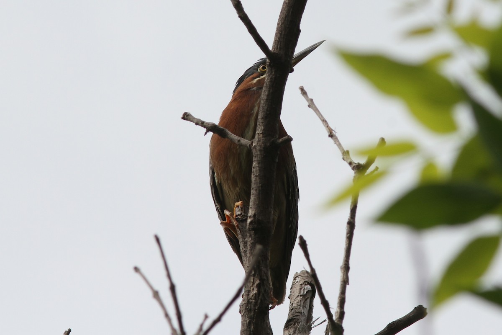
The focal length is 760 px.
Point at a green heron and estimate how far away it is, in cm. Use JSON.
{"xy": [239, 173], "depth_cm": 74.3}
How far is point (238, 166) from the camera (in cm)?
74.5
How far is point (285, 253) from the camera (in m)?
0.796
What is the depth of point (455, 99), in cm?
32.4
